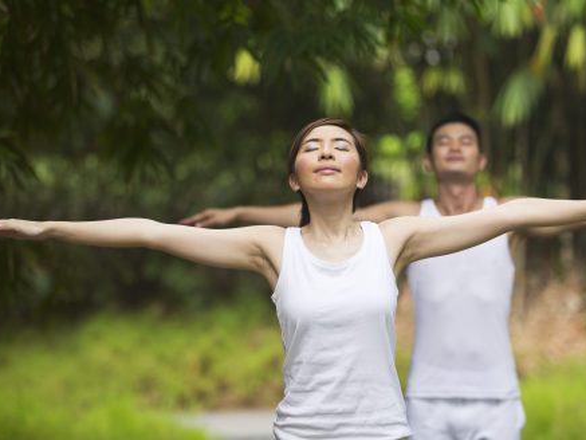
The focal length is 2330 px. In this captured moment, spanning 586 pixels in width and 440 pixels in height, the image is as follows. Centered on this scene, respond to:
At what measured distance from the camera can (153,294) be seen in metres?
22.3

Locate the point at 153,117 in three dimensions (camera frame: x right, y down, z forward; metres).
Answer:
(-0.59, -0.44, 9.90)

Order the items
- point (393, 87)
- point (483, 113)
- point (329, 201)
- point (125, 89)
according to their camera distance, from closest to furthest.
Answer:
1. point (329, 201)
2. point (125, 89)
3. point (483, 113)
4. point (393, 87)

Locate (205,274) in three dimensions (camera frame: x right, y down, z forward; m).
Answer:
(-0.79, 0.49, 21.17)

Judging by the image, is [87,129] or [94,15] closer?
[94,15]

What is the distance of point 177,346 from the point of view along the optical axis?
18520 mm

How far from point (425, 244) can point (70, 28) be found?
3705 millimetres

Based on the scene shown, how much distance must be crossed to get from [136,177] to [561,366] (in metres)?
6.05

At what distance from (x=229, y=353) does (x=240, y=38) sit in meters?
9.73

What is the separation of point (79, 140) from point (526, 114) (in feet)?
13.9

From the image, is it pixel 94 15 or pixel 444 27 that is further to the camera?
pixel 444 27

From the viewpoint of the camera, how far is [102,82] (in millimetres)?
11081

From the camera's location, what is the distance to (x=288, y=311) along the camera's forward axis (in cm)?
514

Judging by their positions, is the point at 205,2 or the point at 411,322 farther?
the point at 411,322

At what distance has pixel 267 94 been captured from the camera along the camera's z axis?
2112cm

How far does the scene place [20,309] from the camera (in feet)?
68.0

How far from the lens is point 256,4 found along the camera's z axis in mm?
9199

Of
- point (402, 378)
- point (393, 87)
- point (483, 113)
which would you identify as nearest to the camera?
point (402, 378)

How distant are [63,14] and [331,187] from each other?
326cm

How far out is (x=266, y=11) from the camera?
9.06 m

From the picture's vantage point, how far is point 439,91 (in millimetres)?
19949

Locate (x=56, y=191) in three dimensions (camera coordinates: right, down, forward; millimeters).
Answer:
(-2232, -273, 22044)

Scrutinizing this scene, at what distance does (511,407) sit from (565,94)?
12.6 m
